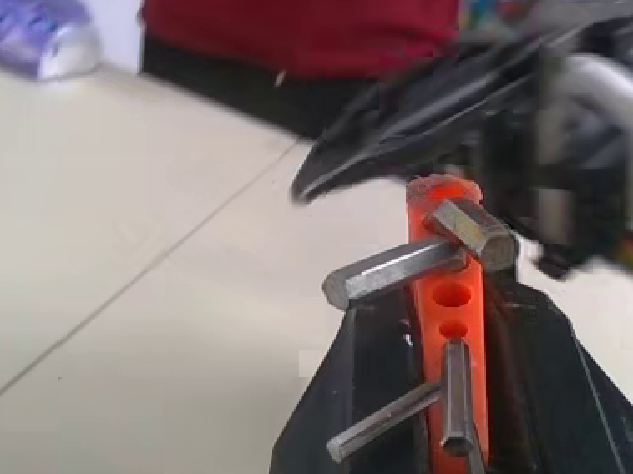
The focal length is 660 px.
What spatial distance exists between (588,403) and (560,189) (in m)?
0.126

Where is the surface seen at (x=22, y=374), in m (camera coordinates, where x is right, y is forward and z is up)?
(-0.127, 0.298, -0.060)

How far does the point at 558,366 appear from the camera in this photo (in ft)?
0.233

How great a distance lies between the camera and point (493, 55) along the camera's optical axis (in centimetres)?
16.6

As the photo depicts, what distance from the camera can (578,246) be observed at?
7.45 inches

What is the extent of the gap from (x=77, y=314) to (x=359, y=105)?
0.246 metres

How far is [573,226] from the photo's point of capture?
0.607 ft

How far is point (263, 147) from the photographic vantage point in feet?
2.192

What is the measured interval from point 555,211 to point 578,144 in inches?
0.85

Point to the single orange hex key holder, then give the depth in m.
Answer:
[445,327], 0.077 m

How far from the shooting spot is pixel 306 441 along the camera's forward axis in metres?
0.067

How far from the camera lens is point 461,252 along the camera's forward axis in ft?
0.265

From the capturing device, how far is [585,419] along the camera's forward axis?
2.50 inches

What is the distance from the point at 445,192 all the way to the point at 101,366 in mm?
267

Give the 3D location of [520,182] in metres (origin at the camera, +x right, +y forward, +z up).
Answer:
(0.059, 0.188, 0.016)

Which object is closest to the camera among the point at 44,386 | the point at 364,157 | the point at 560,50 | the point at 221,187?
the point at 364,157

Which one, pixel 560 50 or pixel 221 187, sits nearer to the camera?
pixel 560 50

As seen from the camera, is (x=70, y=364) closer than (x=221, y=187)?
Yes
